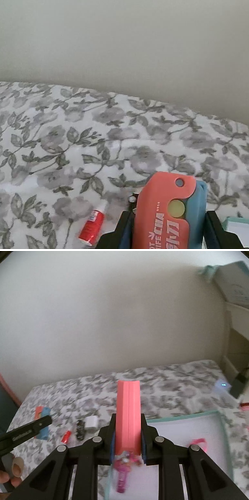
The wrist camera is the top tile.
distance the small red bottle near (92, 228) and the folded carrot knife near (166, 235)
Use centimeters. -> 20 centimeters
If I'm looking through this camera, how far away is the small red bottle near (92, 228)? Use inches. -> 10 inches
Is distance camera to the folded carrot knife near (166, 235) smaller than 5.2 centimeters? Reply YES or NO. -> NO
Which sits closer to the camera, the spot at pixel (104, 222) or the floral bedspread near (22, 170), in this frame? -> the spot at pixel (104, 222)
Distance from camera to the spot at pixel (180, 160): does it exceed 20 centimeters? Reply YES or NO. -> YES
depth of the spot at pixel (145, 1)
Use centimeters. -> 40 centimeters
